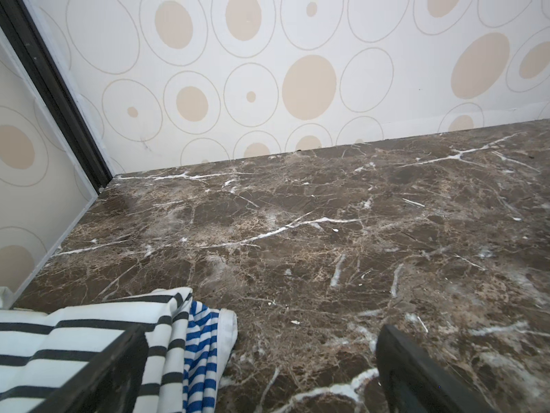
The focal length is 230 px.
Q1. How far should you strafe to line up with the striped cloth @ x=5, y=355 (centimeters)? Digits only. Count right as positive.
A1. -16.7

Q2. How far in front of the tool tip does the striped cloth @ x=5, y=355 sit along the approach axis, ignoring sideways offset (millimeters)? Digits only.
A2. 31

